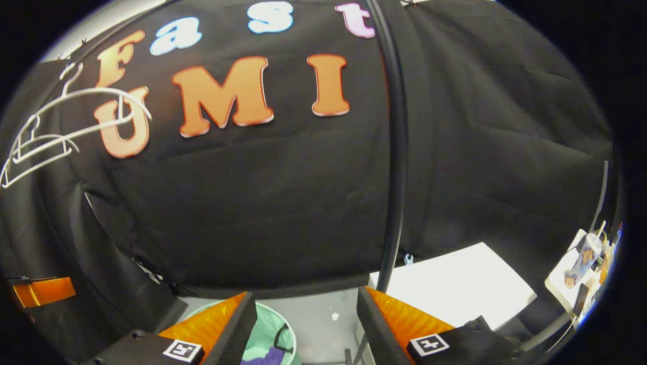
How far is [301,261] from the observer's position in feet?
3.601

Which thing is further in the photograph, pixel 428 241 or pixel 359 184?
pixel 428 241

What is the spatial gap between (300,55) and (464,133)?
946 millimetres

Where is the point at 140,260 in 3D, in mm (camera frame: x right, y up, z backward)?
(-1024, -471, -792)

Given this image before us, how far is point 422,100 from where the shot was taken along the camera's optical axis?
3.041 feet

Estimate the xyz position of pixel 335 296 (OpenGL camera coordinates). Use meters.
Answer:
(0.100, -0.873, -1.274)

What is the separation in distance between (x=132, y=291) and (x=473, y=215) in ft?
7.414

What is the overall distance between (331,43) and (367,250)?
124.6 cm

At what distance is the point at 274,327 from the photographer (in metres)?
0.657

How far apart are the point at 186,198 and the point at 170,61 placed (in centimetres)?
69.6

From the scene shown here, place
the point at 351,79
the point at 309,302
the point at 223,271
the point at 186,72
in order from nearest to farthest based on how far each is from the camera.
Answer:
1. the point at 186,72
2. the point at 351,79
3. the point at 223,271
4. the point at 309,302

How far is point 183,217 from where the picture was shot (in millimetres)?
816

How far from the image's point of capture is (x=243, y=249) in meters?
0.963

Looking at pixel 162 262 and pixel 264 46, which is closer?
pixel 264 46

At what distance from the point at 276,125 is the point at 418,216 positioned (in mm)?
955

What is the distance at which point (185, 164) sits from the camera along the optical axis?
0.742m

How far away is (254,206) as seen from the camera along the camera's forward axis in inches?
35.49

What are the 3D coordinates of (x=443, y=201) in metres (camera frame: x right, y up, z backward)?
(0.732, -0.110, -1.147)

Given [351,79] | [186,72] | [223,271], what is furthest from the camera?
[223,271]

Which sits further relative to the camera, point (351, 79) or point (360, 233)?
point (360, 233)

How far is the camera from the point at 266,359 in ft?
2.086

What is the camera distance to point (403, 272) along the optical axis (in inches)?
25.05

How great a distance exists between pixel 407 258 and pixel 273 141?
118.4cm
